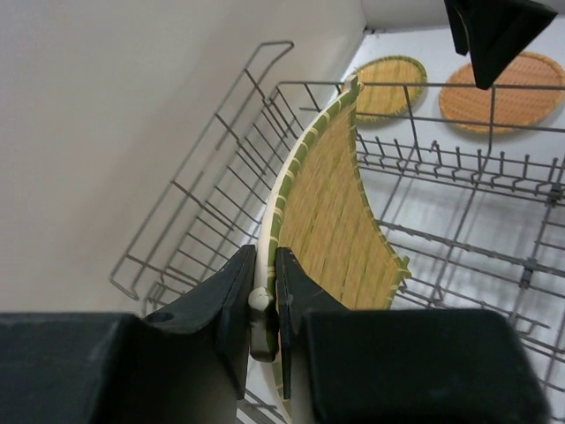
the surface at (485, 196) to the plate at (340, 221) straight line (inches): 14.7
farther from viewpoint the surface at (14, 189) vs the surface at (273, 153): surface at (273, 153)
range to the surface at (434, 105) (inches): 25.0
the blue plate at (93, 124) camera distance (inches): Can't see any blue plate
